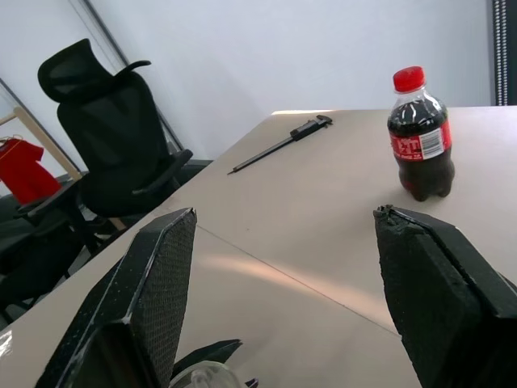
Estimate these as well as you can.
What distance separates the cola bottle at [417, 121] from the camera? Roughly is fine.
32 cm.
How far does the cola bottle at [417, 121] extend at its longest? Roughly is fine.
14 cm.
